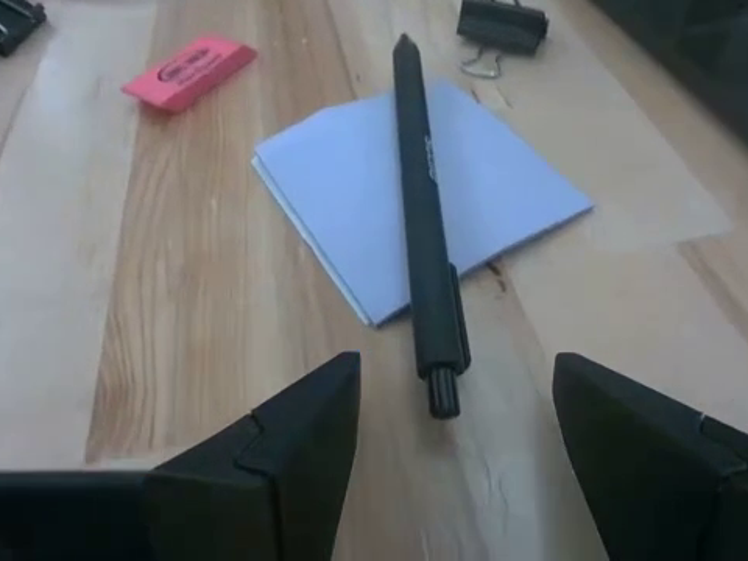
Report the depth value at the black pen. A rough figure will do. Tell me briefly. Approximately 5 in.
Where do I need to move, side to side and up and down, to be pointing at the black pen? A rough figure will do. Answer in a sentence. Shift 0 in left and 1 in up.
